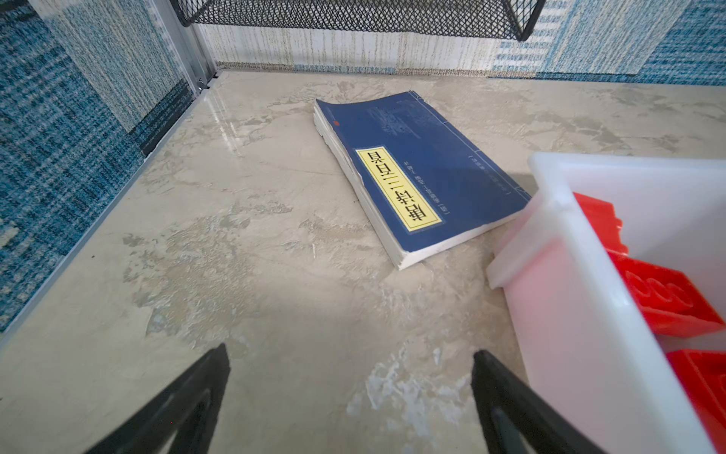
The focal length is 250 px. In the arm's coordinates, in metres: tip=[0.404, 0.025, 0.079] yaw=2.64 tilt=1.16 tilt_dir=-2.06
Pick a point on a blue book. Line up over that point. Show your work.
Blue book: pixel (424, 173)
Spot straight below the gripper: (353, 394)
Offset right in the image ≈ 0.065 m
Offset up in the image ≈ 0.147 m
Image right, in the arm's axes = (cos(yaw), sin(yaw)) = (cos(2.64), sin(2.64)) = (-0.877, 0.481)
Image up, in the arm's axes = (-sin(yaw), cos(yaw)) = (-0.481, -0.877)
Move = offset right * image right + offset up * image up = 0.065 * (-0.877, 0.481) + 0.147 * (-0.481, -0.877) = (-0.128, -0.098) m
New position = tip + move = (0.404, 0.025) + (-0.128, -0.098) = (0.276, -0.073) m
Length of the move = sqrt((-0.128)^2 + (-0.098)^2) = 0.161 m
Already lined up (within 0.02 m)? 0.161 >= 0.02, so no
